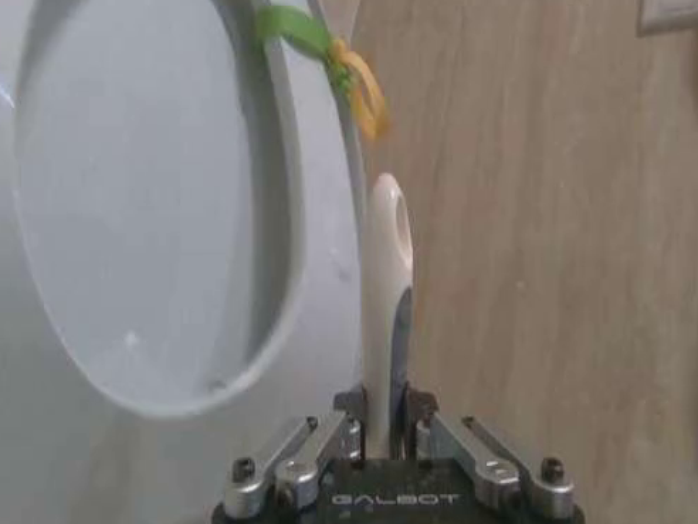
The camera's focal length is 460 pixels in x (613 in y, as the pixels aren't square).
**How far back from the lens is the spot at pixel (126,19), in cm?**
approximately 35.2 cm

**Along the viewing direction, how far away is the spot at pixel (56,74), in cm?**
approximately 31.3 cm

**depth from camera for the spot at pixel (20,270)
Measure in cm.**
approximately 21.8 cm

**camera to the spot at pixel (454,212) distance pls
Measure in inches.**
approximately 30.4 in

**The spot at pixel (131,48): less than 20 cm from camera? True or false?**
false

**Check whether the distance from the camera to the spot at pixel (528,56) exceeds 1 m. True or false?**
false

